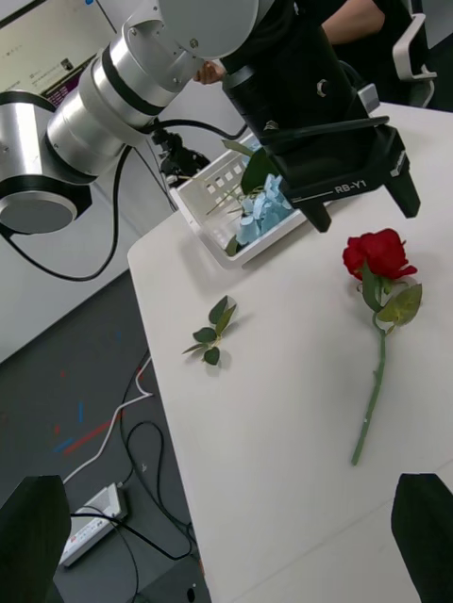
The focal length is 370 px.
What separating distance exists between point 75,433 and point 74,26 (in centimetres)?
198.6

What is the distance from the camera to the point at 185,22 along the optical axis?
240mm

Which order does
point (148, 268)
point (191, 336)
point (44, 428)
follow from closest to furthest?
point (191, 336)
point (148, 268)
point (44, 428)

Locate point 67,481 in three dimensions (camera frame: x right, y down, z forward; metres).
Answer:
(-0.701, 0.816, 1.671)

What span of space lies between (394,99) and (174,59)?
1301 mm

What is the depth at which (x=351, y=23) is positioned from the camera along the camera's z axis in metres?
1.111

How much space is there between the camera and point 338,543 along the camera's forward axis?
0.355 meters

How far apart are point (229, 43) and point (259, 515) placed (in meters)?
0.447

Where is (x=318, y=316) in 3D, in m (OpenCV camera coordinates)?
(0.143, 0.020, 0.548)

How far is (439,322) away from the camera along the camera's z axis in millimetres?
444

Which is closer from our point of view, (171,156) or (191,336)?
(191,336)

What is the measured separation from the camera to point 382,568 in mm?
326

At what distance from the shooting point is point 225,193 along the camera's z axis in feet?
2.930

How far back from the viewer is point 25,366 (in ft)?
8.483

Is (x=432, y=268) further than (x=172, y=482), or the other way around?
(x=172, y=482)

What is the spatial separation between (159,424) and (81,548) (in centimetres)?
51.9

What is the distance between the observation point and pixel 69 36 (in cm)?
174.8

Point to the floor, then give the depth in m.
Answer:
[142, 444], 1.589 m

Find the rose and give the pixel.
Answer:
(380, 252)
